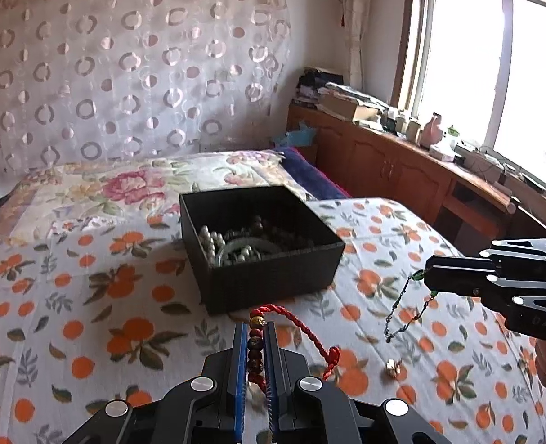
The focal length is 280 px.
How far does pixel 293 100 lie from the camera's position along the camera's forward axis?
7.361 feet

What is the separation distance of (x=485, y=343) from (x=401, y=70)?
2042 millimetres

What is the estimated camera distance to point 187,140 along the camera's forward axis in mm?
2020

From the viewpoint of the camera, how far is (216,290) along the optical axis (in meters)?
0.208

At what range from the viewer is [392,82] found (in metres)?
1.775

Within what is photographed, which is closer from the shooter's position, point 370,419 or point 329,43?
point 370,419

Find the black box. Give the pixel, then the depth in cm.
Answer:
[256,244], 28.8 cm

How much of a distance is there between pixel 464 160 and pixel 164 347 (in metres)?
1.805

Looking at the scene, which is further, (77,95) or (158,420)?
(77,95)

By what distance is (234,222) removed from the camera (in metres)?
0.323

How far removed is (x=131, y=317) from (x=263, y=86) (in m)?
2.178

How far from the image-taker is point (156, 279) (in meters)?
0.251

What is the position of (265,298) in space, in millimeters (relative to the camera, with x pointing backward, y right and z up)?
(-240, -6, -68)

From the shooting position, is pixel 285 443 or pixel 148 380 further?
pixel 148 380

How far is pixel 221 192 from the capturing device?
0.306 m

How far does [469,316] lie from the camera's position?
10.44 inches

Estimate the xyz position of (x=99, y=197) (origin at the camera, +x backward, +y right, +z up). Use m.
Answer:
(-0.921, -0.667, 0.118)

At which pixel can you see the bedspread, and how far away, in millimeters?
(85,316), 195 millimeters

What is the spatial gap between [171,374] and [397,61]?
225.3 centimetres

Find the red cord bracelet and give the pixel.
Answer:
(292, 322)
